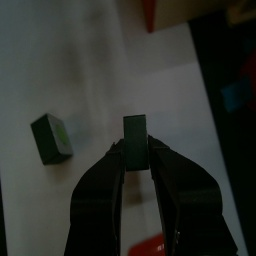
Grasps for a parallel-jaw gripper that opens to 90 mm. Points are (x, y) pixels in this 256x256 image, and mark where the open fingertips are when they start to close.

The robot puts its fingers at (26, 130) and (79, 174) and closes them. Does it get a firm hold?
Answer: Yes

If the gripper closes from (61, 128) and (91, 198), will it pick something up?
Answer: No

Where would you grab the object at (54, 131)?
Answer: [[45, 107], [68, 178]]

